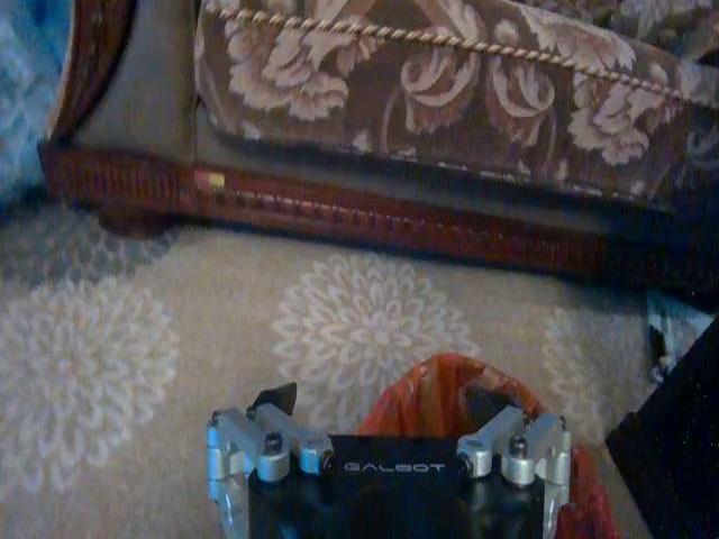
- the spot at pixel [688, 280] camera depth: 1016 mm.
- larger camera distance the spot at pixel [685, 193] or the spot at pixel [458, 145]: The spot at pixel [685, 193].
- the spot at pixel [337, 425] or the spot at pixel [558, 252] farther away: The spot at pixel [558, 252].
